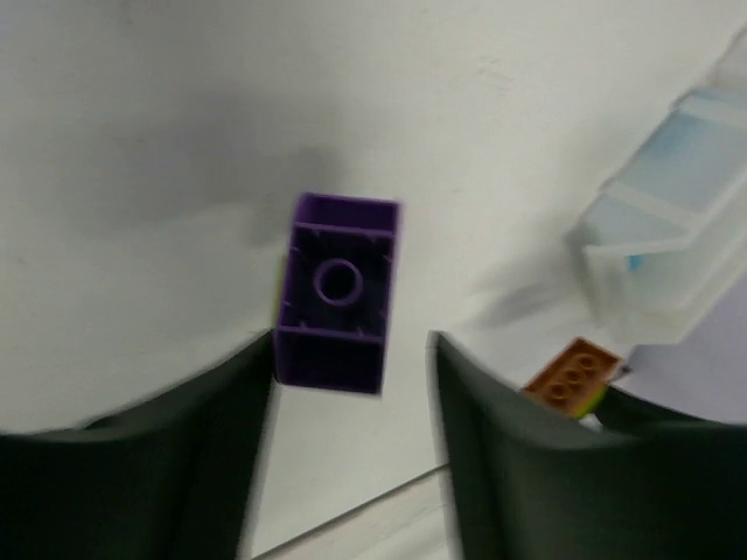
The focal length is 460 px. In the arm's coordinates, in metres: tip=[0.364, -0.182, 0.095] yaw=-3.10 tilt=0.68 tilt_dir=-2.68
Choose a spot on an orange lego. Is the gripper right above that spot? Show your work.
Orange lego: pixel (572, 384)
Where the gripper would land: (353, 337)
Error right in the image ≈ 0.152 m
Error up in the image ≈ -0.111 m
Image right, in the arm's axes = (cos(yaw), sin(yaw)) = (cos(-3.10), sin(-3.10)) = (-0.999, -0.042)
Image up, in the arm's axes = (-sin(yaw), cos(yaw)) = (0.042, -0.999)
Move = error right · image right + error up · image up = 0.152 · (-0.999, -0.042) + (-0.111) · (0.042, -0.999) = (-0.157, 0.105) m
Goal = tip + move = (0.364, -0.182) + (-0.157, 0.105) = (0.207, -0.077) m
Distance to move = √((-0.157)² + 0.105²) = 0.189 m
Lined up (within 0.02 m)? 0.189 ≥ 0.02, so no
